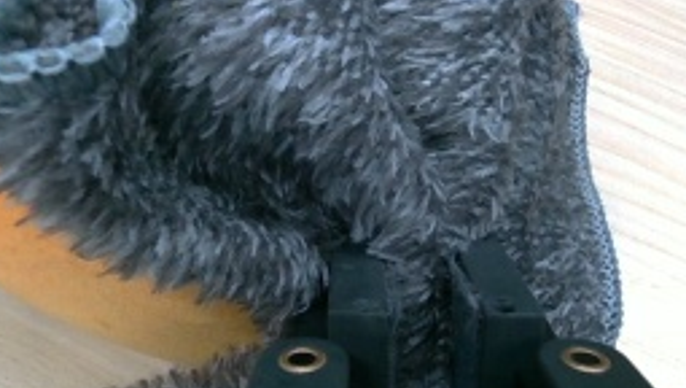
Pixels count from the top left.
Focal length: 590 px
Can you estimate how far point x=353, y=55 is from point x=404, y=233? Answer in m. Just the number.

0.029

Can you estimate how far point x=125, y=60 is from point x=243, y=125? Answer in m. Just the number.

0.018

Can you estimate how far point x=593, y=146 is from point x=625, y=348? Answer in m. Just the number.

0.081

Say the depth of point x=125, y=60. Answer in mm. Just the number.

78

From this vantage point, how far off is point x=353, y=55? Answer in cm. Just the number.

9.1

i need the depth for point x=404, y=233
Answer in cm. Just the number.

9.2

